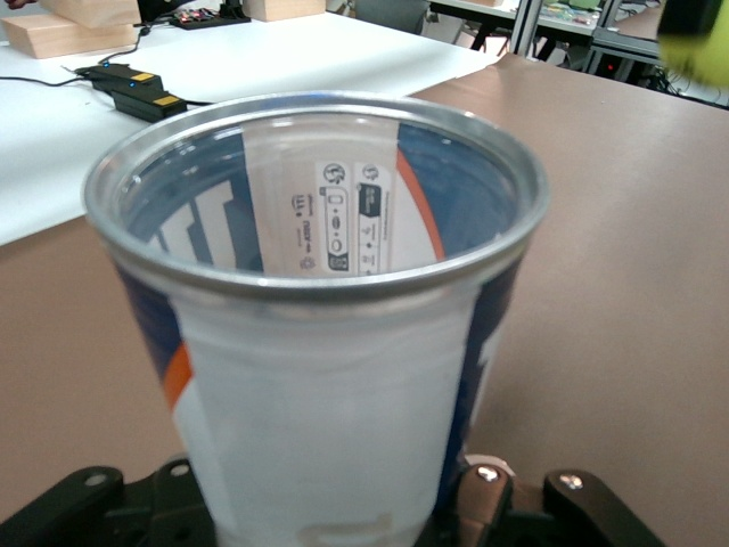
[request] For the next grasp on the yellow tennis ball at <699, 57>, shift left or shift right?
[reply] Right.
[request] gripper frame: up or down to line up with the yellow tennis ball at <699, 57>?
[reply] Up.
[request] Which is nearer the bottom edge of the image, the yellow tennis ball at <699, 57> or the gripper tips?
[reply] The gripper tips.
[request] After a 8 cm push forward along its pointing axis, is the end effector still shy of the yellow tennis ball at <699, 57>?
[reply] No.
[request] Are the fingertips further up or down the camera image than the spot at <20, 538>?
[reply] Up.
